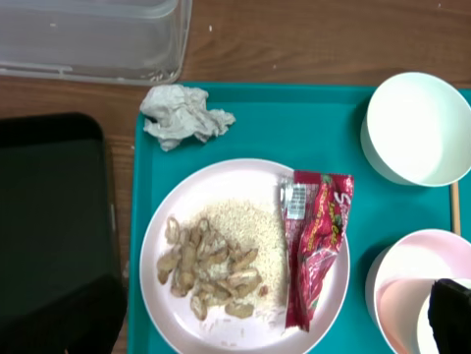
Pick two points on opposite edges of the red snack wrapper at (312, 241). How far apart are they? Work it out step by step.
True span ≈ 13.9 cm
Edges: (304, 330), (319, 173)
Span in pixels = √((319 − 304)² + (330 − 173)²) = 158 px
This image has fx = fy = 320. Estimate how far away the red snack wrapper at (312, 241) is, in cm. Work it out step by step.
Distance from the camera = focal length × true span ÷ span in pixels = 320 × 13.9 ÷ 158 = 28.2 cm
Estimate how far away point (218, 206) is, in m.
0.299
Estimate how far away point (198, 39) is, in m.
0.347
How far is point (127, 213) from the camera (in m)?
0.297
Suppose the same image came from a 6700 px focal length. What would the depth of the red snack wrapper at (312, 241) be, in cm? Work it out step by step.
Distance from the camera = focal length × true span ÷ span in pixels = 6700 × 13.9 ÷ 158 = 589.4 cm
